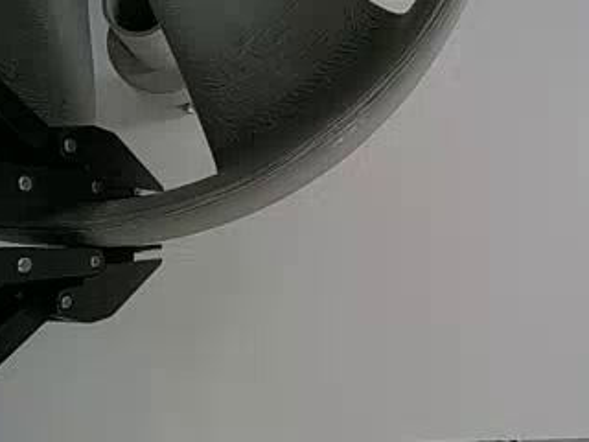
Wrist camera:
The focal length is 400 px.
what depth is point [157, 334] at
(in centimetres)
32.1
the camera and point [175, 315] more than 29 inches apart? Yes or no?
No
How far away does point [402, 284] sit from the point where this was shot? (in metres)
0.326
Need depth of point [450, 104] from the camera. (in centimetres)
33.8
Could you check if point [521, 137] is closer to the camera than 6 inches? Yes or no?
No
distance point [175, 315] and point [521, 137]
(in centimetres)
33.1
